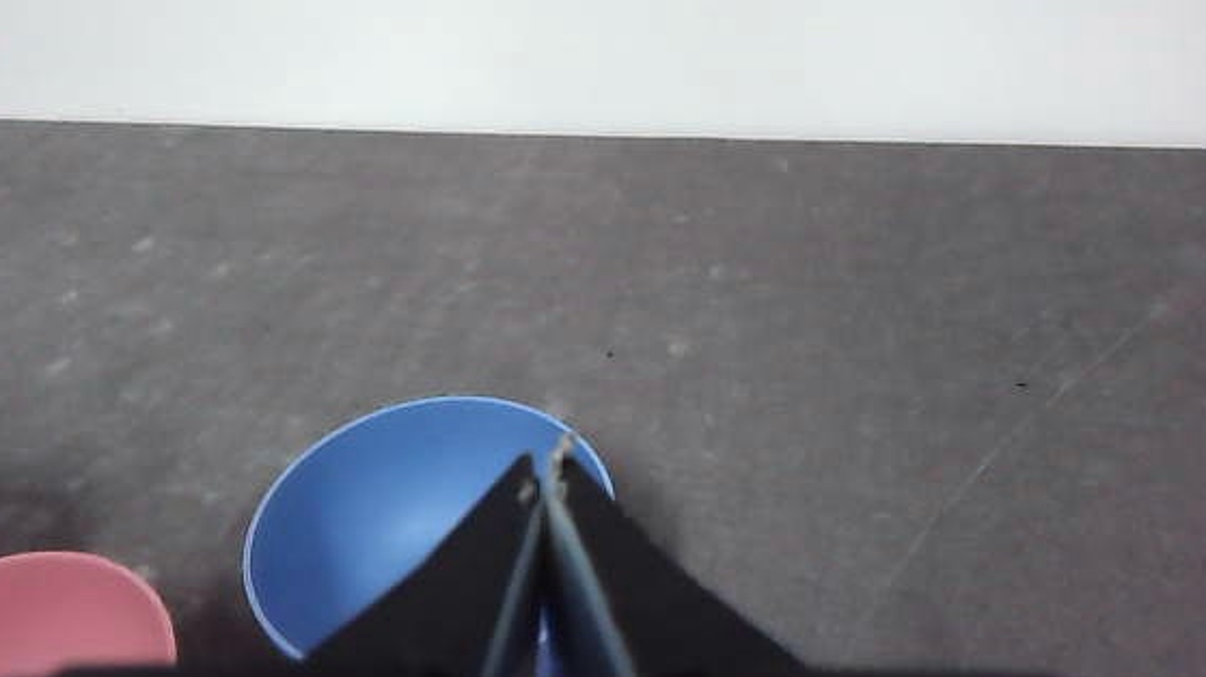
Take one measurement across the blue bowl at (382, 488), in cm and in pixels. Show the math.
Actual span ≈ 13.3 cm
Edge pixels: (249, 596), (501, 401)
Apparent span = sqrt((501 - 249)^2 + (596 - 401)^2) = 319 px
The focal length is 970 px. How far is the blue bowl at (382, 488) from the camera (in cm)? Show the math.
Depth = focal length * actual span / apparent span = 970 * 13.3 / 319 = 40.4 cm
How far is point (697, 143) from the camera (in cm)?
79.5
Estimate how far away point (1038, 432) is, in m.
0.501
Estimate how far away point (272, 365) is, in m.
0.592
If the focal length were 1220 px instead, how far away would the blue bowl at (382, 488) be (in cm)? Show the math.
Depth = focal length * actual span / apparent span = 1220 * 13.3 / 319 = 50.9 cm
